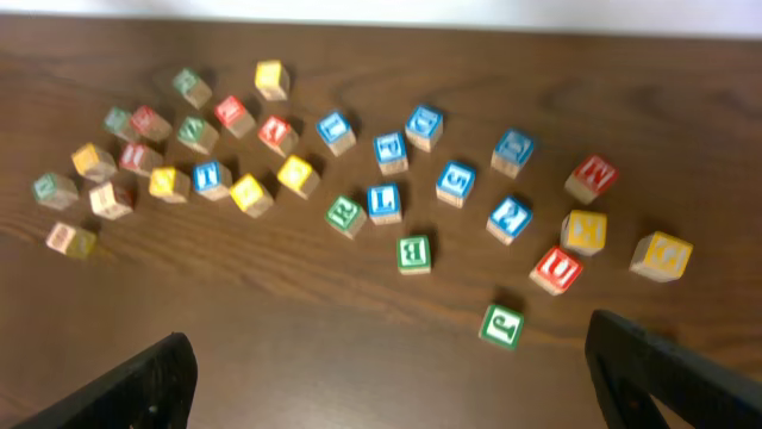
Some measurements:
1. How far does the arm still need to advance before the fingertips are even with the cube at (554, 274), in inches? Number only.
8.5
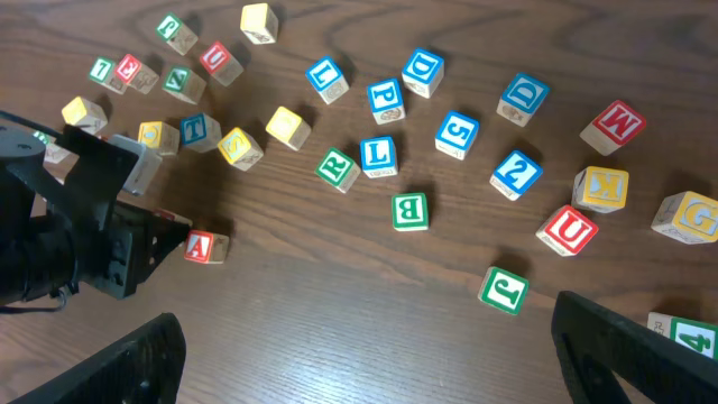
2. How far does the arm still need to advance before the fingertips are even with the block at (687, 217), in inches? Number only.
6.8
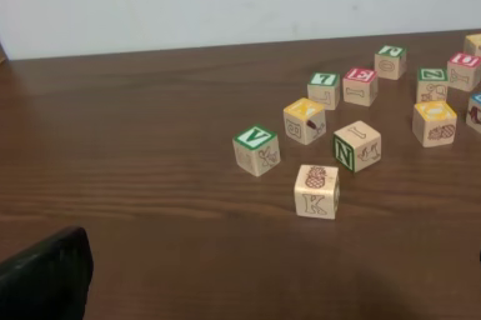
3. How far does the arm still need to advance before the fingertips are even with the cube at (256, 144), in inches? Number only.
9.2
